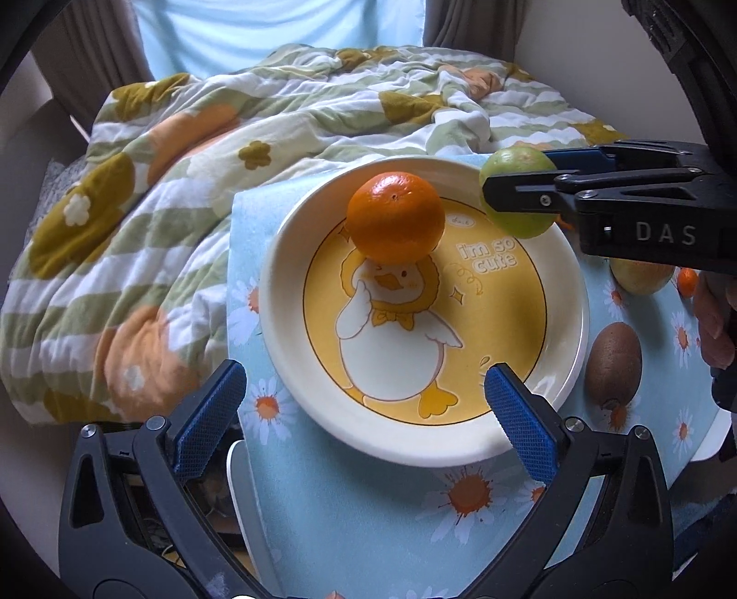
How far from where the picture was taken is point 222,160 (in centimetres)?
46.4

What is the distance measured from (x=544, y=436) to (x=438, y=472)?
95 mm

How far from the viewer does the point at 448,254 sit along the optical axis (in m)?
0.189

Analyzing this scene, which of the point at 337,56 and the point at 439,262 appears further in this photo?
the point at 337,56

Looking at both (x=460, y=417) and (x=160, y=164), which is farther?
(x=160, y=164)

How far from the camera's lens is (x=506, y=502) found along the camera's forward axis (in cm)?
11.7

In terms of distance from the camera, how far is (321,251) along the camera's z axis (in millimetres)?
188

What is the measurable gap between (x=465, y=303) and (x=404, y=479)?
0.374 feet

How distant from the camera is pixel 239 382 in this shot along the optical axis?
10.2cm

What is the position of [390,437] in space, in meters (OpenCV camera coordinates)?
(0.011, 0.074, 0.119)

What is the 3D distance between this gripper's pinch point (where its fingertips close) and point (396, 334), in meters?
0.038

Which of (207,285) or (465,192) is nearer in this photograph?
(465,192)

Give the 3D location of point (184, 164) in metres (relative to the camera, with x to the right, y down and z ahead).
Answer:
(-0.371, -0.240, 0.455)

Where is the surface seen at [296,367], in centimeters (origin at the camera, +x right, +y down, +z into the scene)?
(-3.5, 4.2, 13.2)

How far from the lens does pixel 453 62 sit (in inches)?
31.65

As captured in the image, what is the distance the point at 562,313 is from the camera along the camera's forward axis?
152 mm

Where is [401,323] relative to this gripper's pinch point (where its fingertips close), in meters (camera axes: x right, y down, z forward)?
(0.021, -0.010, 0.037)

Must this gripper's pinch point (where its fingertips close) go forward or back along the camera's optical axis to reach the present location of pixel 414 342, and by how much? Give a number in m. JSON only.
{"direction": "forward", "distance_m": 0.032}

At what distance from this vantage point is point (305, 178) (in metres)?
0.246

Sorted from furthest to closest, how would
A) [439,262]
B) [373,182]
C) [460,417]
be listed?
[439,262], [373,182], [460,417]

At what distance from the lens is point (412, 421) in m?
0.138

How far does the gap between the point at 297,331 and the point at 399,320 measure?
0.196 ft

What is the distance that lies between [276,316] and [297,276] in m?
0.036

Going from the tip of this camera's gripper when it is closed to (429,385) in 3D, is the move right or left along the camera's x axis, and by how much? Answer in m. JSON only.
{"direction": "right", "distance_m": 0.036}

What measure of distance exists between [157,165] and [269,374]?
1.933 feet

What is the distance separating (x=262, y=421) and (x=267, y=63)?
1114mm

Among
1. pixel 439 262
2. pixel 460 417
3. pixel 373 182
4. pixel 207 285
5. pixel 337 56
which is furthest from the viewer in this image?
pixel 337 56
